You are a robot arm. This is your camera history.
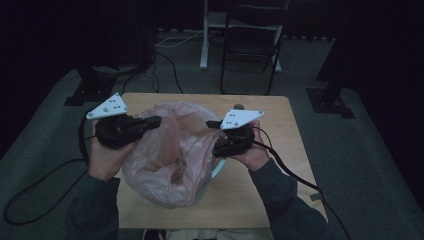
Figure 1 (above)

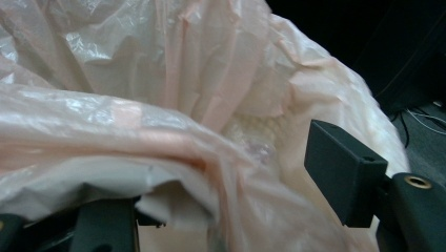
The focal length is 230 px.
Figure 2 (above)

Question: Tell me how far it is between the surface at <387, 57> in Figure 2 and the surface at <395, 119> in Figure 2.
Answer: Around 1.9 feet

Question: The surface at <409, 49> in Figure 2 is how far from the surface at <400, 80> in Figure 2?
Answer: Around 0.6 feet

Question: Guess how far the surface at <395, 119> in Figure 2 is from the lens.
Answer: Around 5.3 feet

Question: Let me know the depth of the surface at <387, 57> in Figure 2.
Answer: Around 4.1 feet

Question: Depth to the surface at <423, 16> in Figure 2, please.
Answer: Around 3.6 feet

